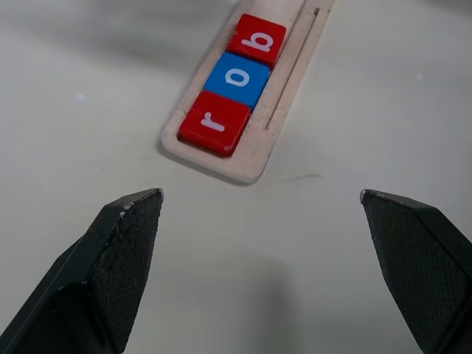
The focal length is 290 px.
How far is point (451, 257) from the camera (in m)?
0.062
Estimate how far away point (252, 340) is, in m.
0.123
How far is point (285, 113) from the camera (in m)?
0.168
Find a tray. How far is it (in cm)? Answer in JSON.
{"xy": [254, 151], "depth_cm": 15.7}
